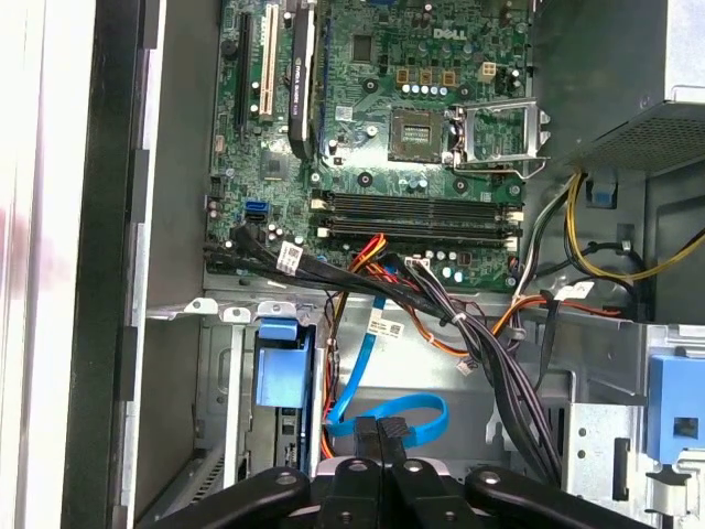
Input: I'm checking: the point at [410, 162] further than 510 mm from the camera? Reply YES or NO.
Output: NO.
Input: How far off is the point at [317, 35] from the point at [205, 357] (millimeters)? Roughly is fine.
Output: 252
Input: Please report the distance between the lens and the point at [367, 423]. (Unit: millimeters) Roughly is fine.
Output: 165
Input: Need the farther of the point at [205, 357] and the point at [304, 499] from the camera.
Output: point at [205, 357]
